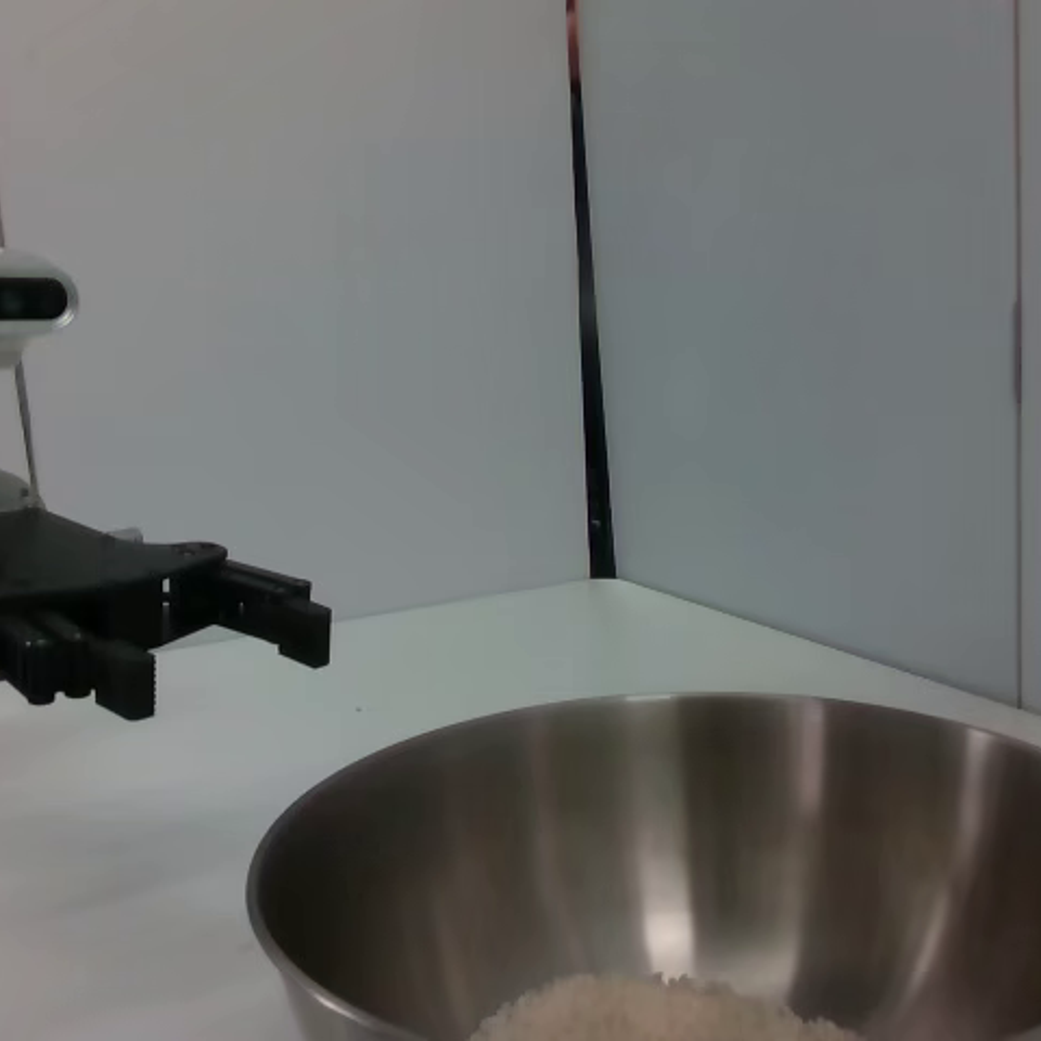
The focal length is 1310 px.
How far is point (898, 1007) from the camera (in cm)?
36.4
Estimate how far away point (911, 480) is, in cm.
71.0
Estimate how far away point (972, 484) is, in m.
0.671
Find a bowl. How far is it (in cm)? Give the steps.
Pixel: (810, 805)
Opposite edges: (701, 695), (701, 977)
Size in the image = 977 - 695 = 282 px
True size ≈ 8.5 cm
Distance from the camera = focal length · true size / size in the image = 1310 · 8.5 / 282 = 39.5 cm
